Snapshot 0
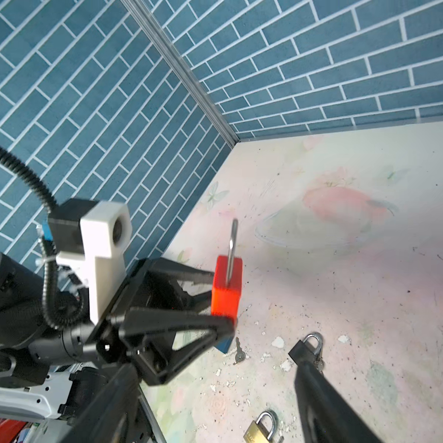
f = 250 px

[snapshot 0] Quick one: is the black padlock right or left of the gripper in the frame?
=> Right.
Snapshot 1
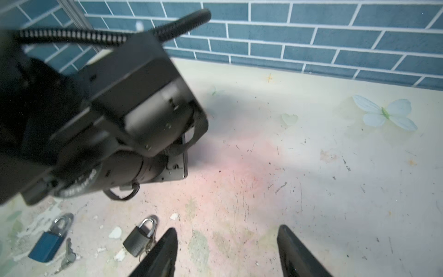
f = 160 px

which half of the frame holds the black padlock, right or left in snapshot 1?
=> Left.
